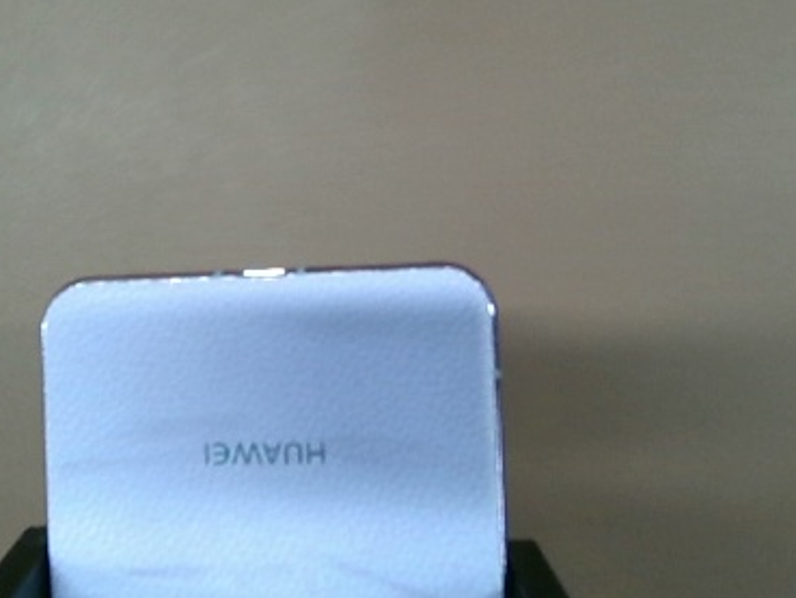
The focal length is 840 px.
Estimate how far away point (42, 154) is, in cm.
24.4
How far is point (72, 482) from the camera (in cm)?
14.1
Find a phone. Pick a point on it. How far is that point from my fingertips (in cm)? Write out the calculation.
Where the fingertips would meet: at (291, 564), depth ~ 16.4 cm
Phone: at (277, 450), depth ~ 14.0 cm
Ahead = object depth - fingertip depth = 14.0 - 16.4 = -2.4 cm
Right of the fingertips ~ -0.1 cm
Down from the fingertips ~ -2.8 cm
Distance = sqrt(ahead**2 + right**2 + down**2) = sqrt((-2.4)**2 + (-0.1)**2 + (-2.8)**2) = 3.7 cm
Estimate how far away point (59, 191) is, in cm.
24.4
